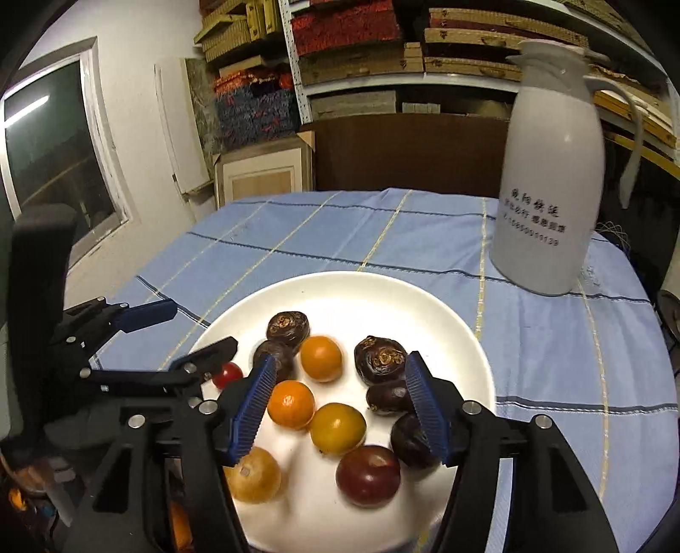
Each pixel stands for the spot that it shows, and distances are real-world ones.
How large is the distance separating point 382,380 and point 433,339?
63 millimetres

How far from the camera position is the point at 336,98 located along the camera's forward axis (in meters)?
0.920

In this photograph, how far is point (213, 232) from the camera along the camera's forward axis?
0.510 metres

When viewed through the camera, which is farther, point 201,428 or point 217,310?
point 217,310

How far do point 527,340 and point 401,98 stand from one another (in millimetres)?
1058

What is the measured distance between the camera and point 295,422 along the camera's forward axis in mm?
164

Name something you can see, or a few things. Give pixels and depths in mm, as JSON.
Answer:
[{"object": "dark red tomato", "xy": [367, 475], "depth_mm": 117}, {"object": "white plate", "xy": [471, 343], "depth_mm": 186}, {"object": "yellow tomato", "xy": [338, 427], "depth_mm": 147}, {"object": "white thermos jug", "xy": [548, 191], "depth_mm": 189}]

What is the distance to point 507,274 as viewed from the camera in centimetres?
27.9

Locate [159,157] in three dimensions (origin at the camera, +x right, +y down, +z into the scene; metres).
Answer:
(-0.938, -0.680, 0.975)

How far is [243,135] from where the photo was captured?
1210mm

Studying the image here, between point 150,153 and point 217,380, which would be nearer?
point 217,380

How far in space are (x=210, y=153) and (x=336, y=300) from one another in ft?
4.838

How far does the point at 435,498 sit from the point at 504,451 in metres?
0.101

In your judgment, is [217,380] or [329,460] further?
[217,380]

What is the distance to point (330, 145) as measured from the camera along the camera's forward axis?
1018 mm

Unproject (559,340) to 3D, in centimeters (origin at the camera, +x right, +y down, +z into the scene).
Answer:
(22.6, 5.2, 19.9)

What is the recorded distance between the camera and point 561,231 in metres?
0.197

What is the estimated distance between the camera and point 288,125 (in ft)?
3.624
